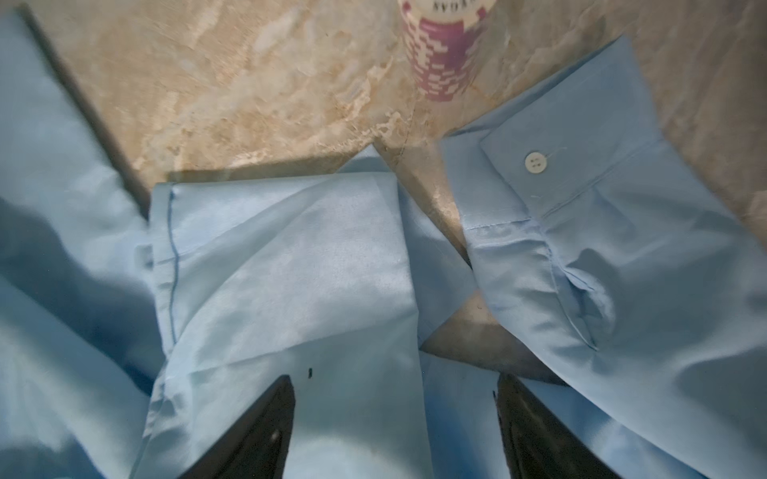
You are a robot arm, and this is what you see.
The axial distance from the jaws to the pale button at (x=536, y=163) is 10 cm.
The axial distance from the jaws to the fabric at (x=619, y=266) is 6 cm.
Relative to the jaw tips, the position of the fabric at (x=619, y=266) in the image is higher.
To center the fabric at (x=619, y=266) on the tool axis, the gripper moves 12 cm to the right and 1 cm up.
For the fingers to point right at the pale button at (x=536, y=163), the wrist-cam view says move up.
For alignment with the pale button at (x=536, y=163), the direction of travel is right.
